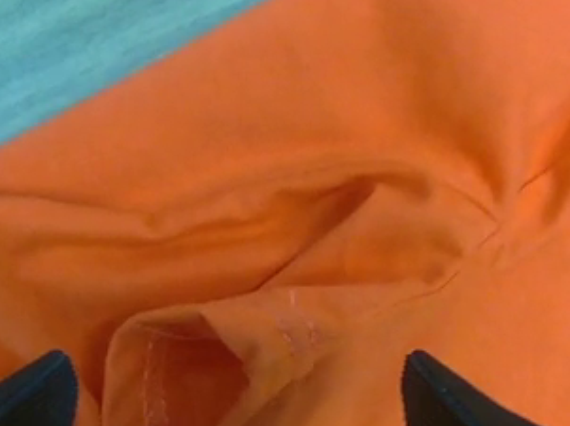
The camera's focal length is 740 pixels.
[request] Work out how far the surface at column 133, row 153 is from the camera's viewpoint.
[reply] 188 mm
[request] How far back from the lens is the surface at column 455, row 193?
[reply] 192 mm
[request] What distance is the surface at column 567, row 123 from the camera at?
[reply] 207 mm
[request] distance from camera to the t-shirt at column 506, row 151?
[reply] 198 mm
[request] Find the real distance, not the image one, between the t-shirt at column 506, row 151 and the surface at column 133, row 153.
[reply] 97 mm
